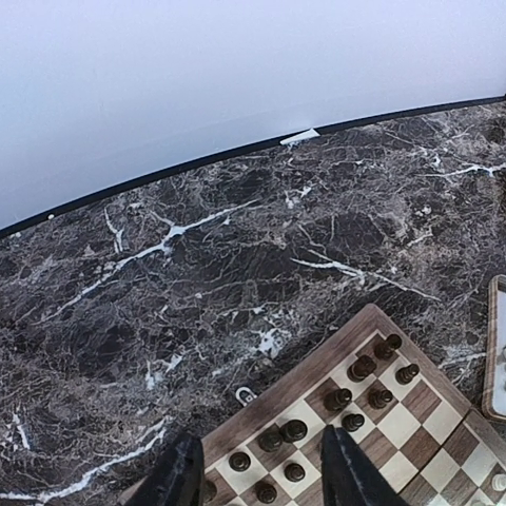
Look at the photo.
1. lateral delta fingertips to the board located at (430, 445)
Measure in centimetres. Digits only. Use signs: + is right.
+14.9
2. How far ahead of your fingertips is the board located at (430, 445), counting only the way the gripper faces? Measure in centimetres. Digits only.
10.6
